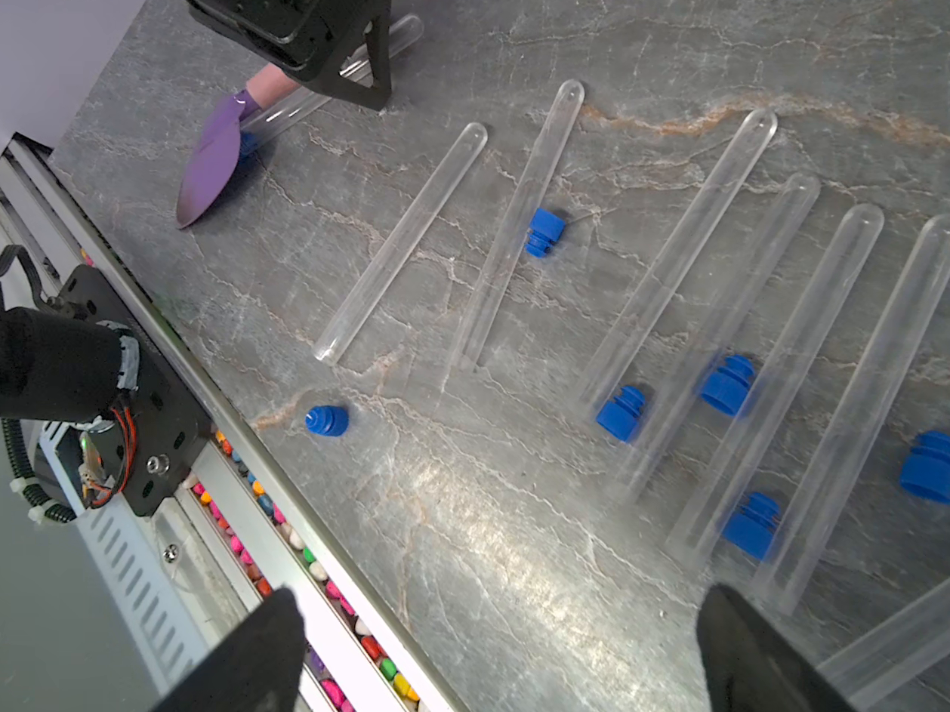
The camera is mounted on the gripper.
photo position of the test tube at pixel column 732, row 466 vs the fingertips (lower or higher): Higher
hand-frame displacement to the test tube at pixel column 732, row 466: Right by 9.4 cm / down by 4.9 cm / forward by 9.9 cm
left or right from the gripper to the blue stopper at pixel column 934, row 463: Right
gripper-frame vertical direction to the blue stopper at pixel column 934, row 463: Down
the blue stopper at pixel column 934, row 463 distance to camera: 17.3 cm
